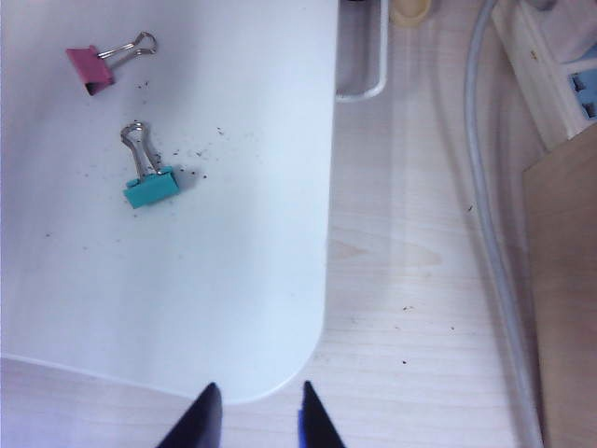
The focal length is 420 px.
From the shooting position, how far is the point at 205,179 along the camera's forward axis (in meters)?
0.235

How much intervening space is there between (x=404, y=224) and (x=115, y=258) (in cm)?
18.4

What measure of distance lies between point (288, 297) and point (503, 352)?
0.511 feet

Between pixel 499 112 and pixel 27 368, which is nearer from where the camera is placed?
pixel 27 368

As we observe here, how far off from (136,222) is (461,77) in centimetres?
25.5

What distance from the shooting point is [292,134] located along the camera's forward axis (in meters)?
0.243

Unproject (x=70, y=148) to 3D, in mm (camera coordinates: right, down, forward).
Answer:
(-130, -41, 238)

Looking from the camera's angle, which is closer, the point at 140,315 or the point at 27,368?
the point at 140,315

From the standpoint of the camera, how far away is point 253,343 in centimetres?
21.7

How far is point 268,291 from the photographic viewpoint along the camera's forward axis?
22.3 centimetres

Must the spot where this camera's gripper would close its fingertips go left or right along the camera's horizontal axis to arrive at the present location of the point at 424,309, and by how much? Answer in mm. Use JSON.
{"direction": "right", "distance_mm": 89}

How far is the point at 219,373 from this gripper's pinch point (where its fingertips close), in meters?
0.128

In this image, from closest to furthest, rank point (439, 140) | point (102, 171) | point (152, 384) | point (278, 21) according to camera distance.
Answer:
point (152, 384)
point (102, 171)
point (278, 21)
point (439, 140)

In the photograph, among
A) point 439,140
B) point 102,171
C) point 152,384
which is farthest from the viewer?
point 439,140

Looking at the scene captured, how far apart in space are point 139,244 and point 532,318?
0.252m

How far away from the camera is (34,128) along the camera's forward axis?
240mm

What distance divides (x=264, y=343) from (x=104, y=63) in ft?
0.601

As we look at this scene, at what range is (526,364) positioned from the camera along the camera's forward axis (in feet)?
0.912

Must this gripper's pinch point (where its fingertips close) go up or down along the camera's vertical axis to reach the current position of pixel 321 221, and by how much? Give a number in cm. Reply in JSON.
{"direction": "up", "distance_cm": 3.8}

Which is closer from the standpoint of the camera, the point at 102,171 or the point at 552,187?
the point at 102,171

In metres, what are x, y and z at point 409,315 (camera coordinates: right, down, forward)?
(0.069, 0.062, 0.281)

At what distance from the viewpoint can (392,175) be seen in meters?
0.303

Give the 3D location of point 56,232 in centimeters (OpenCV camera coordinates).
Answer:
(-13.2, 0.5, 22.7)

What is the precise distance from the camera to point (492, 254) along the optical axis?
29.2cm

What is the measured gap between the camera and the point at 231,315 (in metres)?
0.220

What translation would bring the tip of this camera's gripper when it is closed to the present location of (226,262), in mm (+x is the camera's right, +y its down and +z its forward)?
(-32, -16, 130)

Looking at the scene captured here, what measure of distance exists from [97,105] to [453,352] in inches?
10.45
